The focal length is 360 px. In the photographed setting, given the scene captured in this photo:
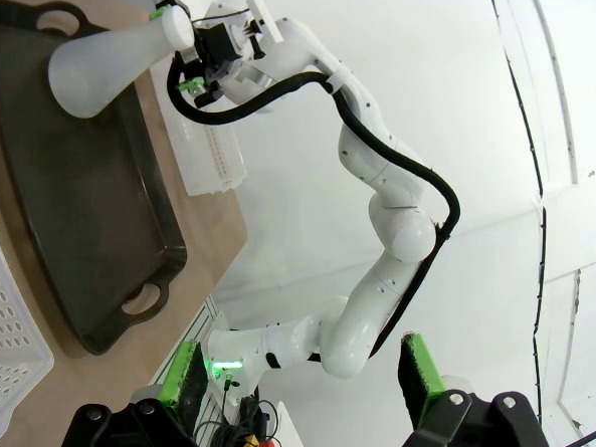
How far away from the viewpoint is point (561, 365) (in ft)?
5.878

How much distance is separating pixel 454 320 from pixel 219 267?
1.492 meters

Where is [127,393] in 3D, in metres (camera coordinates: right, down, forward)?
(-0.194, 0.193, 0.354)

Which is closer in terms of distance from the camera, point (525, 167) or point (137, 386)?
point (137, 386)

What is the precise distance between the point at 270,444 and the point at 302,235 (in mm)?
1047

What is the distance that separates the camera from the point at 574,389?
6.070 feet

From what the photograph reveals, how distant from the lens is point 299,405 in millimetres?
1983

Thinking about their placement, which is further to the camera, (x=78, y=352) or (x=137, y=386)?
(x=137, y=386)

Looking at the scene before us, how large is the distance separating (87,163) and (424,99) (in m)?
1.385

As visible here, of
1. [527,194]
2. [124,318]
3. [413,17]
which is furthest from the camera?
[527,194]

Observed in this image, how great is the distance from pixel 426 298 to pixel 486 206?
0.550 m

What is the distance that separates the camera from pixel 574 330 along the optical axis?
170.5cm

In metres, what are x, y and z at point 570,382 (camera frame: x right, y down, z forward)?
(1.872, 1.062, 1.831)

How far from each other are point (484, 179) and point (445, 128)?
303 millimetres

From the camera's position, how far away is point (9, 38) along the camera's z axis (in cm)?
27.1

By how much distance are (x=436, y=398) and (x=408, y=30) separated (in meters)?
1.568

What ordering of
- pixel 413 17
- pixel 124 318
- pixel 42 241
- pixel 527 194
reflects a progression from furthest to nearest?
pixel 527 194 → pixel 413 17 → pixel 124 318 → pixel 42 241

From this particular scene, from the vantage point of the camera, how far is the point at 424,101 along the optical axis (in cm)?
144.0

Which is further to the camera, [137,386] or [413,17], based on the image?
[413,17]

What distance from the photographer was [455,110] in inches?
56.43

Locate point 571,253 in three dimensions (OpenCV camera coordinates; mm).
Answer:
(1451, 147, 1555)

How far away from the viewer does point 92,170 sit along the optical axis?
405 millimetres

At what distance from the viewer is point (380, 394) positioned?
1.881m
